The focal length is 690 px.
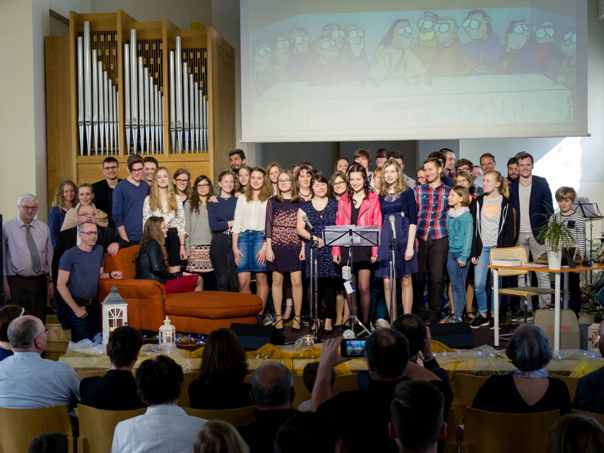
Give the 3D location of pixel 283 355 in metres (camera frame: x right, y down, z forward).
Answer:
(-0.11, 0.79, 4.19)

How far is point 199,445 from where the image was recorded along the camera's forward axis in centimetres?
191

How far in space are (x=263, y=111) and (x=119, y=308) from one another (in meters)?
3.95

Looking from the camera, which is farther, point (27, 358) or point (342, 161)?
point (342, 161)

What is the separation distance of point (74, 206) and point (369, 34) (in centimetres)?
392

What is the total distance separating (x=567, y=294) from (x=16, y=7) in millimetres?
6998

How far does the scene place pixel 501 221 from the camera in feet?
21.4

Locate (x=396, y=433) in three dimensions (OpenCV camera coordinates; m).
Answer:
(0.28, 0.61, 2.02)

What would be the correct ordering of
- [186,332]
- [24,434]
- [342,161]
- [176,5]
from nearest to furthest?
[24,434] → [186,332] → [342,161] → [176,5]

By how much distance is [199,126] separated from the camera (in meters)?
8.80

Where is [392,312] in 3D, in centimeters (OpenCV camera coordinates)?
(75, 71, 570)

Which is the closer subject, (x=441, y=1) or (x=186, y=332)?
(x=186, y=332)

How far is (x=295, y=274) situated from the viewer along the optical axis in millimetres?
6290

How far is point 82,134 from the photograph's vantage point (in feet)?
28.6

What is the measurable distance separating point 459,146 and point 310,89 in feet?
13.7

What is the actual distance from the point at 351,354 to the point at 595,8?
10570mm

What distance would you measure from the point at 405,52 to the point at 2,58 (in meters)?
4.86

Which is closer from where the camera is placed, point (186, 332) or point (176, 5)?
point (186, 332)

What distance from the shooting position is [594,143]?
11.4 m

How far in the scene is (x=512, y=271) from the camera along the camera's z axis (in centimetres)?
585

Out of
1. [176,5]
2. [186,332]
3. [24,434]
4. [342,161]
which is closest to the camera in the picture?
[24,434]

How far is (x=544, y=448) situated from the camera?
256cm

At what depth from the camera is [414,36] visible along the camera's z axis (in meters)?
8.04
